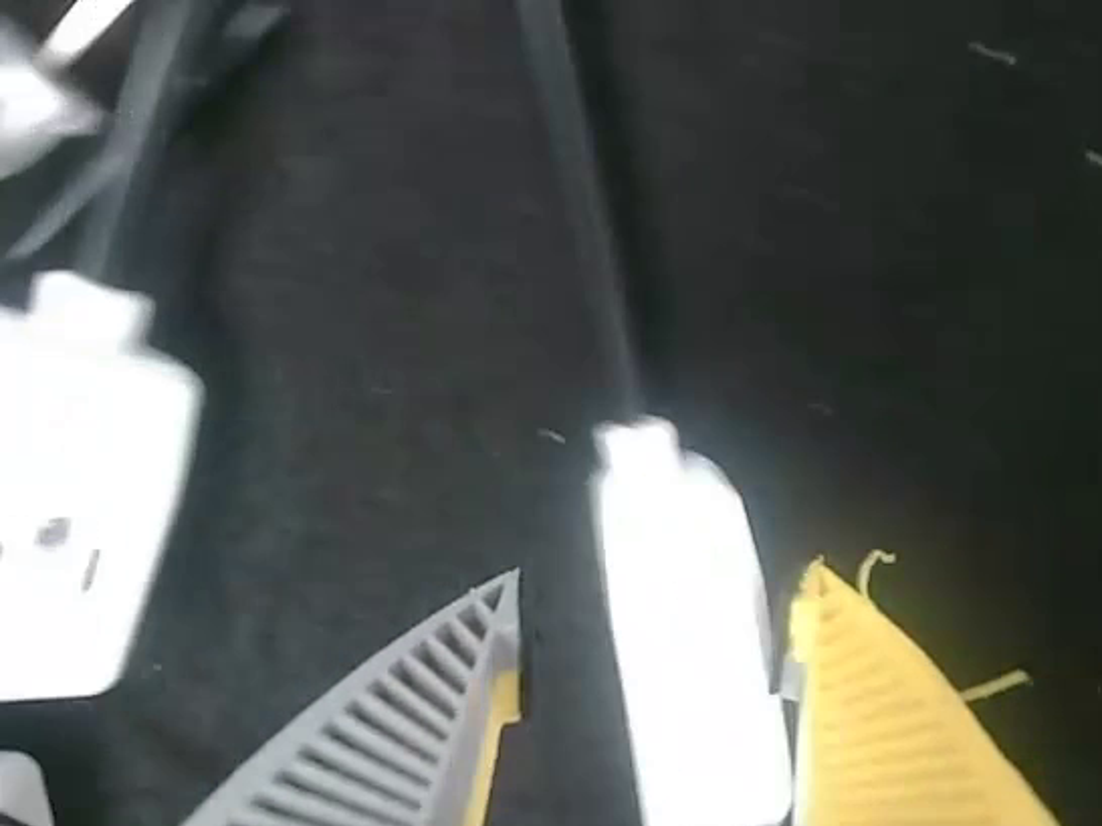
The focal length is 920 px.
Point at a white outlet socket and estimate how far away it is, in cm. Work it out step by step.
Pixel: (81, 534)
Edges: (99, 285), (99, 693)
Size in pixels = 693 - 285 = 408 px
Real size ≈ 5.8 cm
Distance from the camera = focal length * real size / size in pixels = 920 * 5.8 / 408 = 13.1 cm
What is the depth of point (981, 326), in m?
0.142
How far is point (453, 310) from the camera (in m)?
0.138
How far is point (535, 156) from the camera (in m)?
0.134
